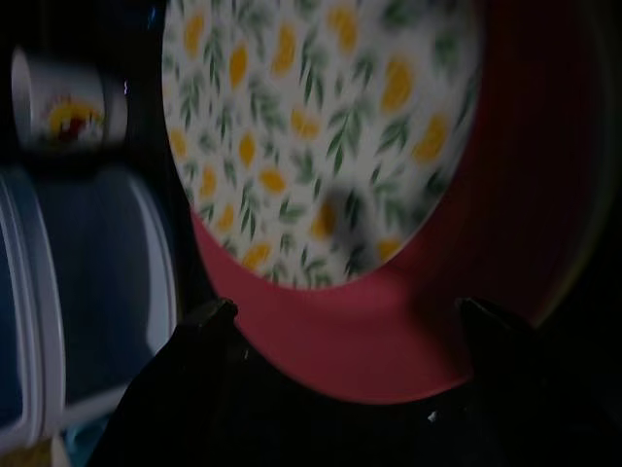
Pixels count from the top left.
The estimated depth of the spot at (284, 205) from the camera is 19.0 cm.
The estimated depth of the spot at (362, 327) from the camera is 18.3 cm.
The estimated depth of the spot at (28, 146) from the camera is 36.3 cm.
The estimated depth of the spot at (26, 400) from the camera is 28.8 cm.
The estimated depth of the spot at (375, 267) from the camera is 15.7 cm.
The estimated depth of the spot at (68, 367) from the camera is 30.7 cm.
